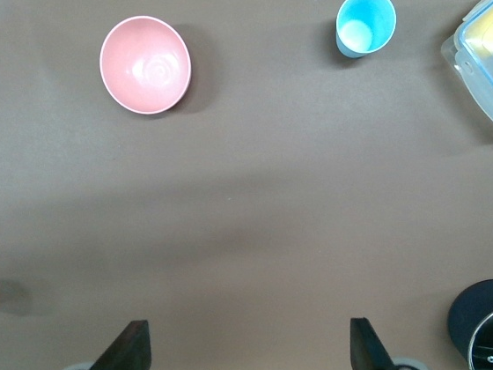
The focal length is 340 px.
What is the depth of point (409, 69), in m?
0.518
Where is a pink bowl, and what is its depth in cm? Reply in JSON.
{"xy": [145, 65], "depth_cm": 52.9}
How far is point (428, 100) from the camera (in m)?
0.525
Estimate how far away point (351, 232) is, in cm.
57.3
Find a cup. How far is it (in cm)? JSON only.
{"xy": [366, 18], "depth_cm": 49.4}
